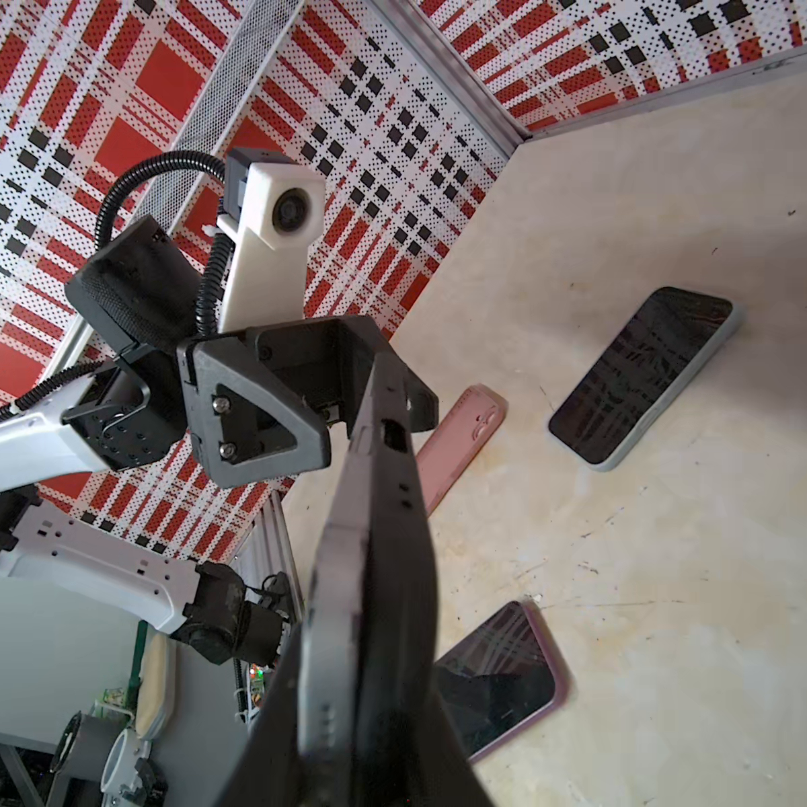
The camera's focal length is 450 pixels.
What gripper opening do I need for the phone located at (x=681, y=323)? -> 6.9 cm
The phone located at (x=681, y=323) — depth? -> 34.7 cm
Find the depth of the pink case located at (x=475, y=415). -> 50.2 cm
